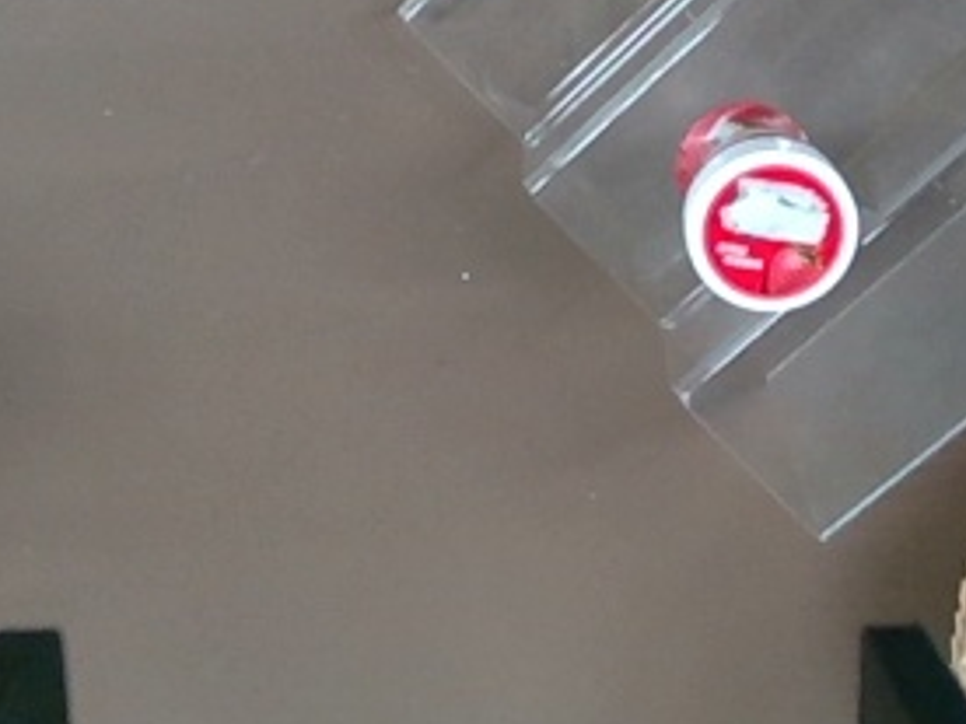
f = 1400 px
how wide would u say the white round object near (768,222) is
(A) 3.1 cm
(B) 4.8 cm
B
